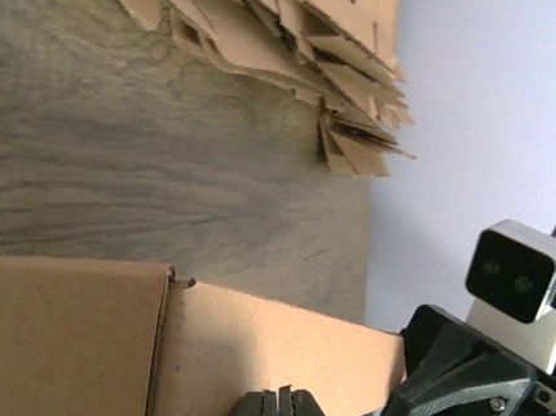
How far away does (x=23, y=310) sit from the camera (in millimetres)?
86

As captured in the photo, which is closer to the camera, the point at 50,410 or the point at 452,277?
the point at 50,410

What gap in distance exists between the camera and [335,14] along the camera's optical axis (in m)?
0.382

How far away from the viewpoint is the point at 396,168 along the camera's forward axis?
72.8 centimetres

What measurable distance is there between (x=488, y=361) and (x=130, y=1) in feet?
0.815

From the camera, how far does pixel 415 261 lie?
28.49 inches

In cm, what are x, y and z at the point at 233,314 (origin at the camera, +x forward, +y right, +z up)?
(9.1, -0.8, -1.9)

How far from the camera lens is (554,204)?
648 millimetres

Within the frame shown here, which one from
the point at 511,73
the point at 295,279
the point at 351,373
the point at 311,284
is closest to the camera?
the point at 351,373

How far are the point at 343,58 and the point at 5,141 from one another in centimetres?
24.3

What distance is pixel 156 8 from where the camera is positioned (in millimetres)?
262

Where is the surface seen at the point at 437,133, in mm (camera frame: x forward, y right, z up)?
(703, 221, 102)

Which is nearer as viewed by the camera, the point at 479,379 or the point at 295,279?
the point at 479,379

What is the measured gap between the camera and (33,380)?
0.082 meters

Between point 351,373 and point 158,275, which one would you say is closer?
point 158,275

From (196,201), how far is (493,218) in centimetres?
50.2

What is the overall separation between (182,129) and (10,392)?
0.225 meters

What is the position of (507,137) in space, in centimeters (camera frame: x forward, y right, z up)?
(66.8, 30.4, 9.2)

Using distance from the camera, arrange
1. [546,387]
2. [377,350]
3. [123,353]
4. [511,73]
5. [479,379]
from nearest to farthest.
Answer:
[123,353], [377,350], [479,379], [546,387], [511,73]

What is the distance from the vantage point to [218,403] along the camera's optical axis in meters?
0.085

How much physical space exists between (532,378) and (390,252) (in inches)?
19.45

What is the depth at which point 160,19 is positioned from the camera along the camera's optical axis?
0.272 meters

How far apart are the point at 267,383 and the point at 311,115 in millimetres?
399
